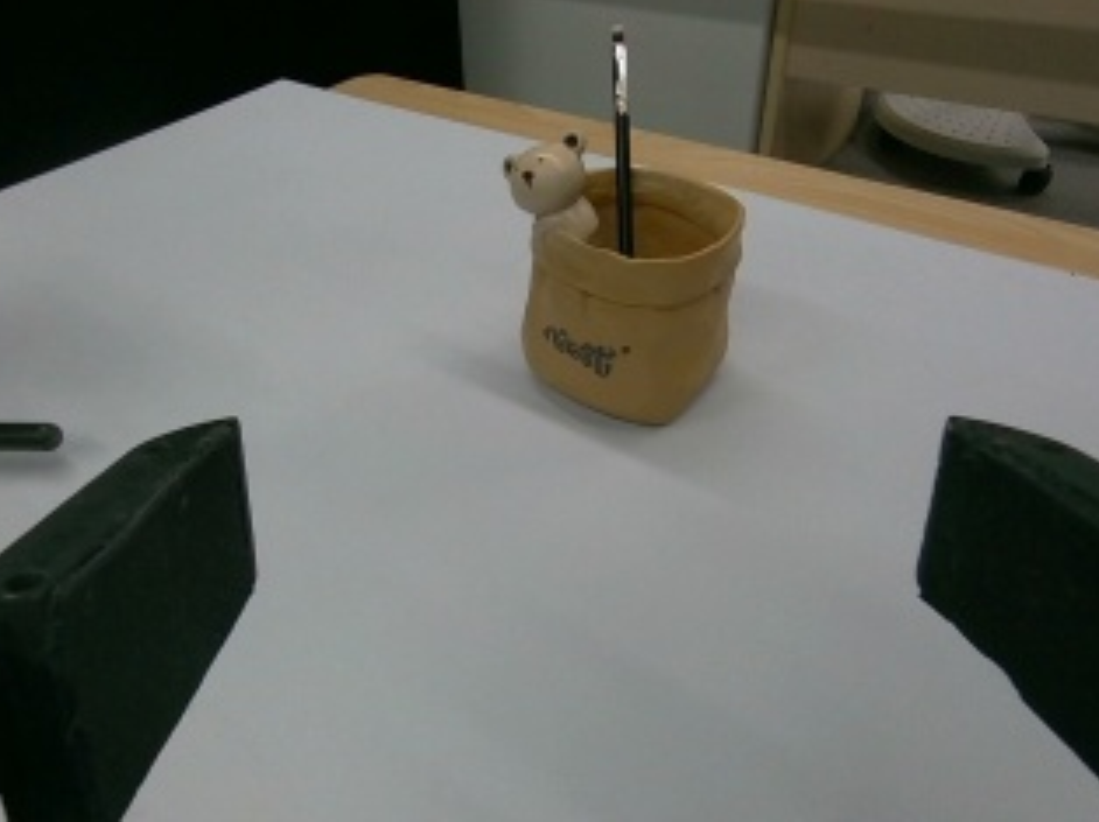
Distance of the holder at pixel (628, 299) from the lens? I need it in mm. 265 millimeters.
Any idea how wide the holder at pixel (628, 299) is? I need it in mm. 73 millimeters.
